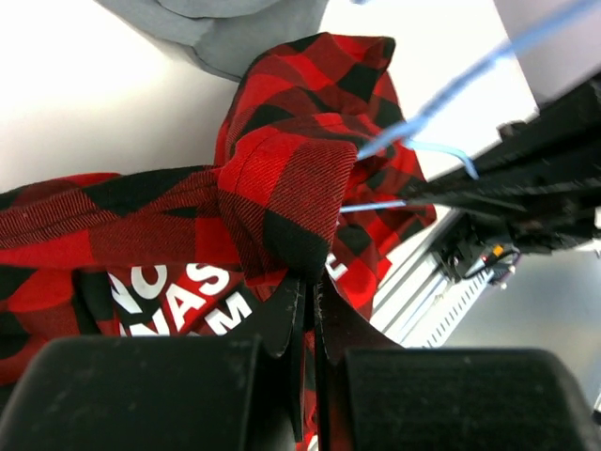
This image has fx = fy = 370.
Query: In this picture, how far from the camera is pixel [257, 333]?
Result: The z-distance from the camera to pixel [257, 333] is 8.2 centimetres.
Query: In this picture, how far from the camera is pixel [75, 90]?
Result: The z-distance from the camera to pixel [75, 90] is 30.6 centimetres.
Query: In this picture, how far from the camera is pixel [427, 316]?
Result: The z-distance from the camera to pixel [427, 316] is 48.8 centimetres.
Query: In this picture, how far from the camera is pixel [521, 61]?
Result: The z-distance from the camera to pixel [521, 61] is 64.8 centimetres.
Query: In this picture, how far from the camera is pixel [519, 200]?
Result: The z-distance from the camera to pixel [519, 200] is 24.4 centimetres.
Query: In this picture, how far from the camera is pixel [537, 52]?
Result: The z-distance from the camera to pixel [537, 52] is 62.3 centimetres.
